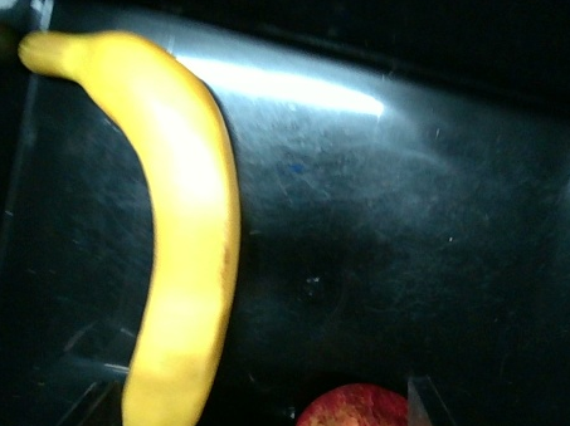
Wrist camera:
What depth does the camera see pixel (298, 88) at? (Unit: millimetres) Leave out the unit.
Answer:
223
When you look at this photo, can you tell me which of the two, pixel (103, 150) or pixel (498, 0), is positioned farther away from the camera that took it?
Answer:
pixel (103, 150)
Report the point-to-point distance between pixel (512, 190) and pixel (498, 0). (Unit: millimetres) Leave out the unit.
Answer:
114
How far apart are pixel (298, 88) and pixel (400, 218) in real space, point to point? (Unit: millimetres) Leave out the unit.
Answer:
77
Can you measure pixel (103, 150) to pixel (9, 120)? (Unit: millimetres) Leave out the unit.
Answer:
42
